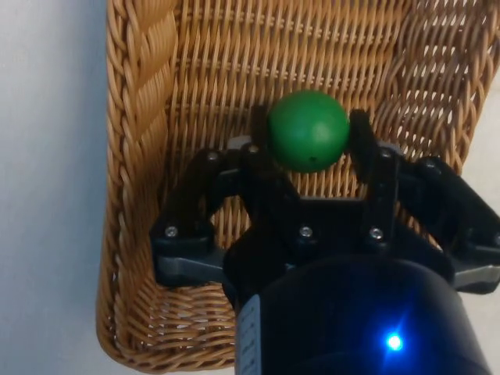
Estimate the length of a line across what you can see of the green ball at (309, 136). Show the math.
Real size ≈ 3.8 cm
Edges: (303, 90), (315, 171)
Size in pixels = √((315 − 303)² + (171 − 90)²) = 82 px
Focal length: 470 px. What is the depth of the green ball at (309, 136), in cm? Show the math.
Depth = focal length × real size ÷ size in pixels = 470 × 3.8 ÷ 82 = 21.8 cm
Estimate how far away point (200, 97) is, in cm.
26.7
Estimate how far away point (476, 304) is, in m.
0.388
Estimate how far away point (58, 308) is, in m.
0.317
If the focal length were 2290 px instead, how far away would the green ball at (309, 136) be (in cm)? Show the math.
Depth = focal length × real size ÷ size in pixels = 2290 × 3.8 ÷ 82 = 106.1 cm
